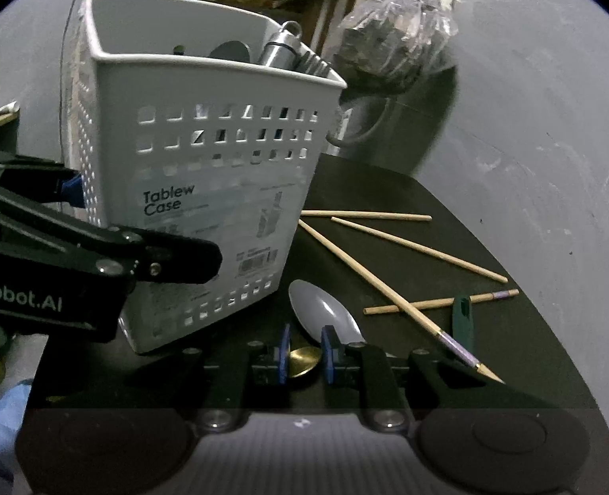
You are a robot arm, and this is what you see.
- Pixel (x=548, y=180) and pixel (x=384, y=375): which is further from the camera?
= pixel (x=548, y=180)
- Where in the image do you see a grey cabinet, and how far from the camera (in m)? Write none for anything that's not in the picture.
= none
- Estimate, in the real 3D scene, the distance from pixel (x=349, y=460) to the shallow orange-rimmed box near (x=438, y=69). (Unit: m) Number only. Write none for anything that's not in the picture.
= none
